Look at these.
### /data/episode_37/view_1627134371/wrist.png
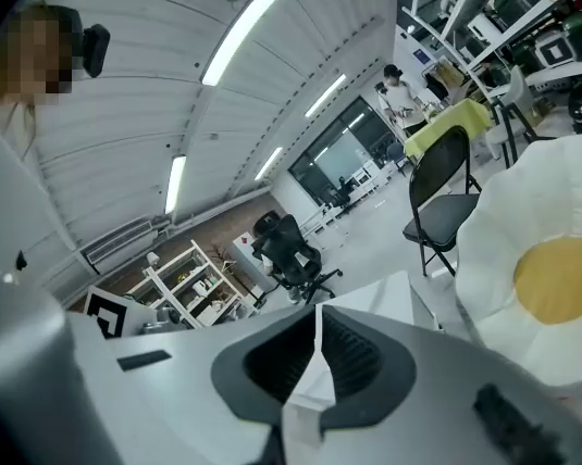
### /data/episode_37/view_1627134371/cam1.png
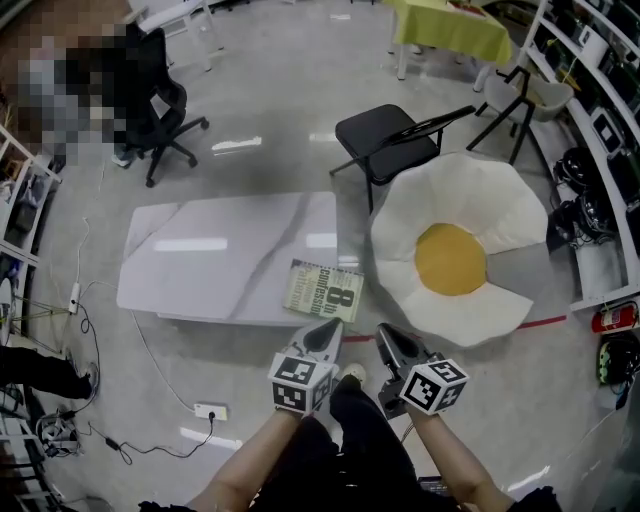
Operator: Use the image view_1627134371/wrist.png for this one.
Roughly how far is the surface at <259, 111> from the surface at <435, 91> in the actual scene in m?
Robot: 4.3
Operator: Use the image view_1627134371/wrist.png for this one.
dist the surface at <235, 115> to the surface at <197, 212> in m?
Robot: 2.8
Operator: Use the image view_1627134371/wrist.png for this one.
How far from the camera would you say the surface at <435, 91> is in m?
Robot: 2.3
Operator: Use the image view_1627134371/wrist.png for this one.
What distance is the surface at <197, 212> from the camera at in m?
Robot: 4.3
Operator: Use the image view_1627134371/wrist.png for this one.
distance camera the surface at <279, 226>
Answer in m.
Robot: 1.7
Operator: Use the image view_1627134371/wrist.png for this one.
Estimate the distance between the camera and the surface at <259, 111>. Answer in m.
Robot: 2.7
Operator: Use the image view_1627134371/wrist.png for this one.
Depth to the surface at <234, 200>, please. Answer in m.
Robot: 4.8
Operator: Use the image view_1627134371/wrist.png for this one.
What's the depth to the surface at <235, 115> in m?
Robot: 2.4
